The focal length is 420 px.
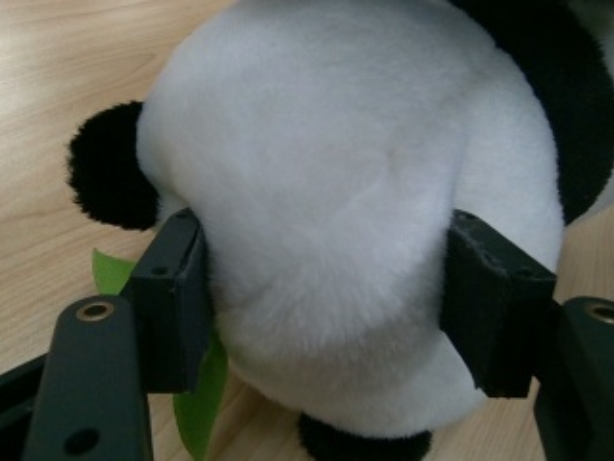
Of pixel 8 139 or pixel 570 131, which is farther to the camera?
pixel 8 139

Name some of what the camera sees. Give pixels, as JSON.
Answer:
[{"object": "green leaf tag", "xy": [200, 394]}]

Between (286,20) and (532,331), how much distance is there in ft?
0.291

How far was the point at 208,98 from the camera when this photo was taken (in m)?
0.102

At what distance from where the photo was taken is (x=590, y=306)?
6.9 centimetres

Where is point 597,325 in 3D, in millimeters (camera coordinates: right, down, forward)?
(43, 14, 64)

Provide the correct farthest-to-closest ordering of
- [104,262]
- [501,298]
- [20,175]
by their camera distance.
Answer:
[20,175], [104,262], [501,298]

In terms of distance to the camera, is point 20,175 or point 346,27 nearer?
point 346,27

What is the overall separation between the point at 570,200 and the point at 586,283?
144 mm

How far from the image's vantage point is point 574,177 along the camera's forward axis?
0.123m

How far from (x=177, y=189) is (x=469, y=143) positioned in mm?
75

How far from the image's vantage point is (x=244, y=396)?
142mm

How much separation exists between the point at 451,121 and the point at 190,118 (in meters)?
0.064

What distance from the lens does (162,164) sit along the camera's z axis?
111mm

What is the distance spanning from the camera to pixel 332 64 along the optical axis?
10.1 centimetres

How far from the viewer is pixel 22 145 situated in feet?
0.562

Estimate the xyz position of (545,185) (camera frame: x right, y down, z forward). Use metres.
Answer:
(0.064, -0.012, 0.116)

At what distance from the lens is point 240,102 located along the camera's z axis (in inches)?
3.93
